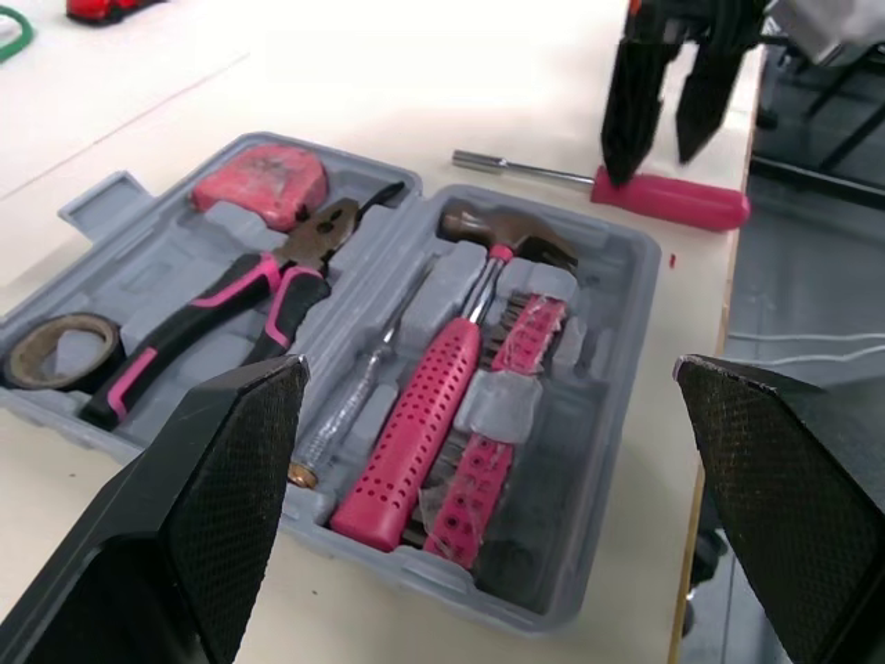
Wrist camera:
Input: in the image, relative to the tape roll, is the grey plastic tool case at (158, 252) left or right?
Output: Right
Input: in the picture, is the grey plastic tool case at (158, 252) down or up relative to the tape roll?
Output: Up
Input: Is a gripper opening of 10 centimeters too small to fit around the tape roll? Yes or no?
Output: No
